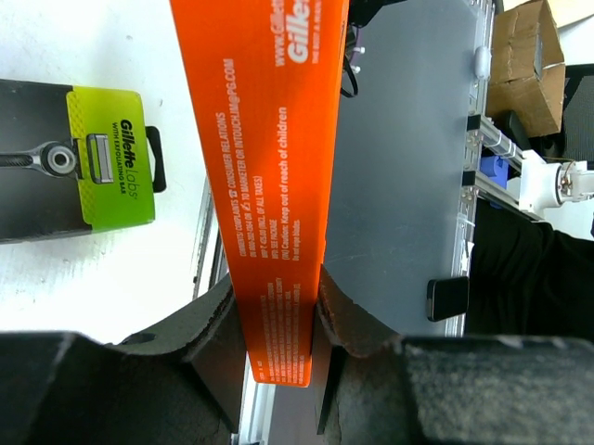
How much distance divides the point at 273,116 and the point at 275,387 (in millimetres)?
420

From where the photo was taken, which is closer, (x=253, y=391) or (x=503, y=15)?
(x=253, y=391)

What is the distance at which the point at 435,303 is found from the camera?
2.118 feet

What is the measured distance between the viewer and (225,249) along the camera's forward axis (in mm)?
90

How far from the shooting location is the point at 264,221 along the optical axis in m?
0.081

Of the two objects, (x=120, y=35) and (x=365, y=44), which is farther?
(x=365, y=44)

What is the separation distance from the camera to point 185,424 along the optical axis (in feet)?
0.202

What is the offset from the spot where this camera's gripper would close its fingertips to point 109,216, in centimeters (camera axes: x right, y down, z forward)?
(-12.5, -2.4, 10.5)

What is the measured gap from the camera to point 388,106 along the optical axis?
559mm

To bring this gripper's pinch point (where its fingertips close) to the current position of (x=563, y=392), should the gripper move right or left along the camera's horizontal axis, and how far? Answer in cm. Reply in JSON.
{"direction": "right", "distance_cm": 2.8}

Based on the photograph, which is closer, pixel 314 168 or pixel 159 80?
pixel 314 168

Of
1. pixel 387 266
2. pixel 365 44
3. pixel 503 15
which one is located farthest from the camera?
pixel 503 15

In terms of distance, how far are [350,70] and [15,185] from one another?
1.339 ft

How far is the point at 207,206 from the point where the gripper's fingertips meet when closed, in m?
0.233

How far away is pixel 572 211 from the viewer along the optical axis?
1091 mm

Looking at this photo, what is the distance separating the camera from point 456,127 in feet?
2.331

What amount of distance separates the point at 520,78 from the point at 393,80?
0.620 meters

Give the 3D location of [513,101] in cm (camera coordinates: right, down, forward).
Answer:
(62.1, -35.5, 102.4)

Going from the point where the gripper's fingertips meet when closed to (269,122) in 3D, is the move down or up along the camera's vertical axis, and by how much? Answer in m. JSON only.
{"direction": "up", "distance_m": 0.035}

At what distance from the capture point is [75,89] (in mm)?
238

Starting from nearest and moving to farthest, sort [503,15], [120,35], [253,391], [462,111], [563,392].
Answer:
[563,392] → [120,35] → [253,391] → [462,111] → [503,15]

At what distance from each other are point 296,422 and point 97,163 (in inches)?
14.83

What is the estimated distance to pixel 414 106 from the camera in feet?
1.999

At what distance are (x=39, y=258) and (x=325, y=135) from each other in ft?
0.951

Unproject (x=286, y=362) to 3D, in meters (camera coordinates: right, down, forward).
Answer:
(-0.003, 0.047, 0.127)

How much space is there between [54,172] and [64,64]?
0.106m

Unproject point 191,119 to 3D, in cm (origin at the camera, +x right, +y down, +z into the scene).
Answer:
(-9.9, -10.3, 35.0)
